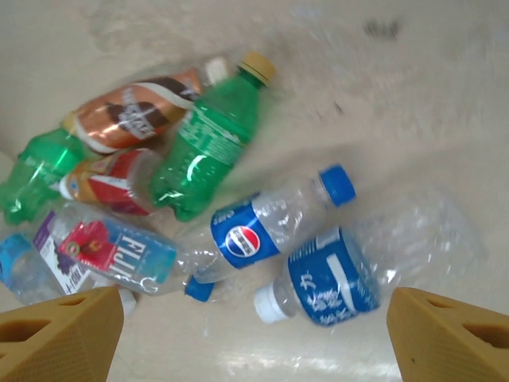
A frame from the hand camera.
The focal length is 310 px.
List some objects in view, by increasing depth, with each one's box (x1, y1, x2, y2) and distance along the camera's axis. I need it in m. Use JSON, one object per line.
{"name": "Fiji water bottle", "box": [254, 189, 484, 326], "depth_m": 0.206}
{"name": "clear bottle blue label", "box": [288, 228, 379, 326], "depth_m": 0.210}
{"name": "clear bottle blue cap", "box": [320, 165, 356, 207], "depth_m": 0.233}
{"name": "Fiji water bottle", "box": [176, 165, 355, 283], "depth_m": 0.244}
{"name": "clear bottle blue label", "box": [211, 194, 279, 269], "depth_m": 0.245}
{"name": "green plastic bottle", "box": [150, 52, 275, 221], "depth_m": 0.257}
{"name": "Fiji water bottle", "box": [51, 201, 182, 294], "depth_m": 0.281}
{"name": "clear bottle blue label", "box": [58, 218, 177, 283], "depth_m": 0.284}
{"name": "red labeled plastic bottle", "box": [60, 149, 162, 216], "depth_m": 0.286}
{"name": "clear bottle blue cap", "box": [185, 276, 215, 302], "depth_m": 0.289}
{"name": "brown labeled bottle", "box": [62, 57, 231, 154], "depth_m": 0.297}
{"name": "green plastic bottle", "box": [0, 128, 95, 224], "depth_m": 0.358}

